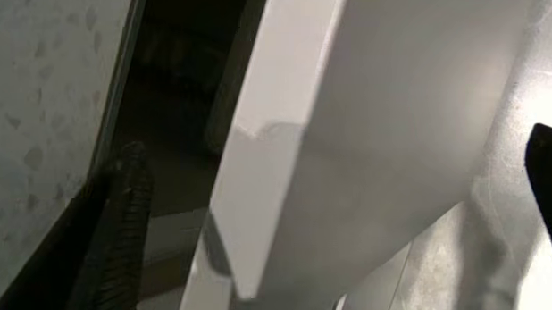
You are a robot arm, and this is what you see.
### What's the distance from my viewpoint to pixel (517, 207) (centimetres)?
84.3

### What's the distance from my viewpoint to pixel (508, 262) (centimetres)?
85.0

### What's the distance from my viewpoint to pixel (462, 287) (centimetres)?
88.2

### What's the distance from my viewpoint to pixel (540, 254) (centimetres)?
82.7

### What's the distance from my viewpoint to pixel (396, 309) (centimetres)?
92.9

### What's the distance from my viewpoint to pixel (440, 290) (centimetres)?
89.6

